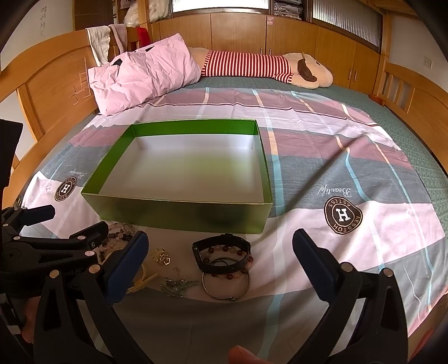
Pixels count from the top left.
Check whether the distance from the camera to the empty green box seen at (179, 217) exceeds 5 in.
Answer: yes
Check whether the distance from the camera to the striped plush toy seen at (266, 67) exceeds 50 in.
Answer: no
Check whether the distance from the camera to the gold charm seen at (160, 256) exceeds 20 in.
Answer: no
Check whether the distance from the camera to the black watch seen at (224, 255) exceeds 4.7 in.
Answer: yes
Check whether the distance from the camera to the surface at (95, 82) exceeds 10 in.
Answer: yes
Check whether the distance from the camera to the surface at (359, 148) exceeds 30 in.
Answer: no
